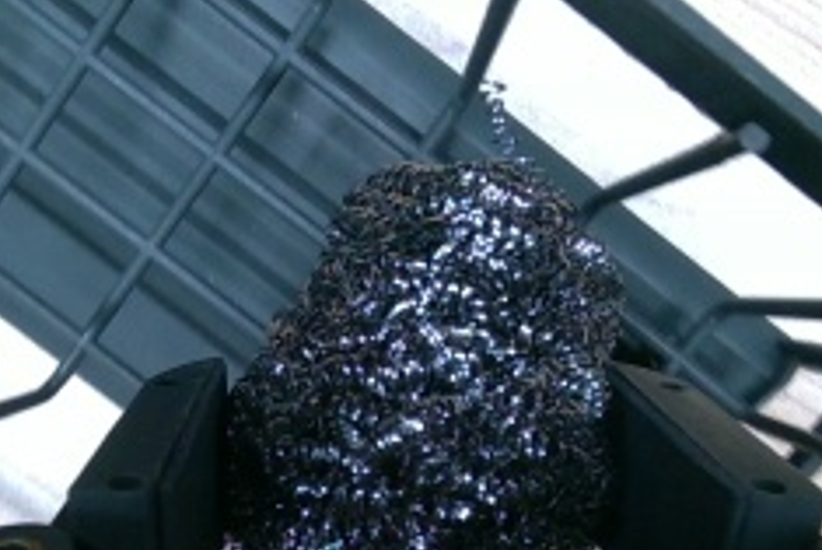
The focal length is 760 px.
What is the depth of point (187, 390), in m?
0.091
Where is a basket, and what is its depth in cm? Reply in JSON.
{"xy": [47, 166], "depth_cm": 14.7}
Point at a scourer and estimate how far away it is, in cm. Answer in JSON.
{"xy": [431, 418], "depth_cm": 7.2}
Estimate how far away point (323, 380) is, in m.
0.077
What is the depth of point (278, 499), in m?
0.077
